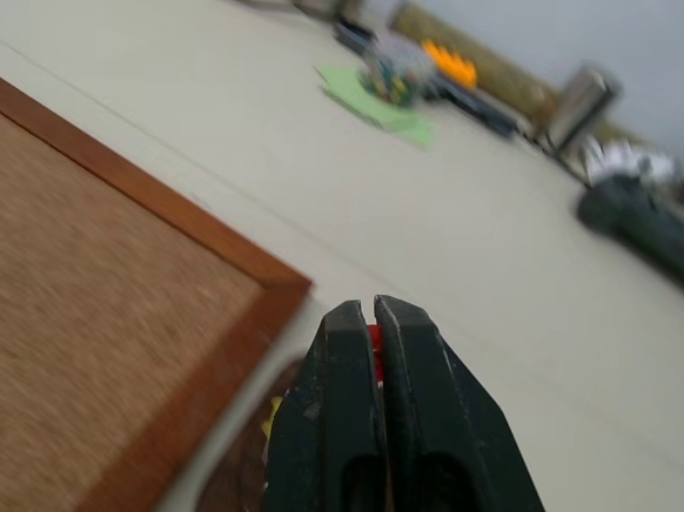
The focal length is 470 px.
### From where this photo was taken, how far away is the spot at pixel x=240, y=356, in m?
Roughly 0.172m from the viewpoint.

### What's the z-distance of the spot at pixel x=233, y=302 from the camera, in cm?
Roughly 18.9cm.

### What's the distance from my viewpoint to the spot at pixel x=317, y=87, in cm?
The camera is 40.8cm from the spot at pixel x=317, y=87.

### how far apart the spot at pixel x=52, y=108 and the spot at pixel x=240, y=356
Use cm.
Roughly 18.2cm.

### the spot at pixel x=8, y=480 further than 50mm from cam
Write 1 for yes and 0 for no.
1

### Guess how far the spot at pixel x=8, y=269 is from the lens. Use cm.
It's about 15.9cm away.

